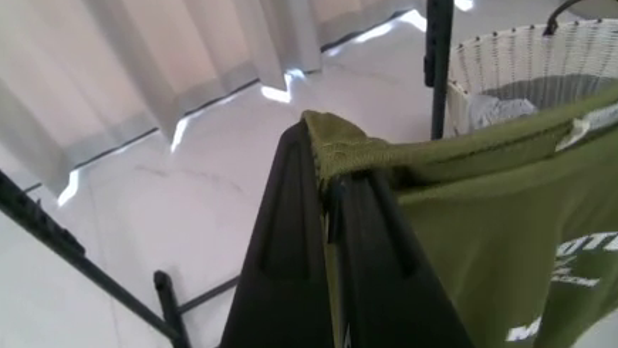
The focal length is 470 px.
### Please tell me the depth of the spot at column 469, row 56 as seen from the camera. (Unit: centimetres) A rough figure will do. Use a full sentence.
From the lens, the spot at column 469, row 56 is about 96cm away.

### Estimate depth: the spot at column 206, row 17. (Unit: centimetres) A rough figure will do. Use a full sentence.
The spot at column 206, row 17 sits 139cm from the camera.

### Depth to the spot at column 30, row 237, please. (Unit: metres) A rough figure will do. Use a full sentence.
The camera is separated from the spot at column 30, row 237 by 1.41m.

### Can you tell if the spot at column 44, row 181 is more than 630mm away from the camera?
Yep.

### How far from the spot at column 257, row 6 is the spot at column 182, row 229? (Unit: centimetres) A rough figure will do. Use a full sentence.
Measured point to point, the spot at column 182, row 229 and the spot at column 257, row 6 are 71cm apart.

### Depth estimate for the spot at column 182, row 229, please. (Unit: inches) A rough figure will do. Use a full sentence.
The spot at column 182, row 229 is at a depth of 53in.

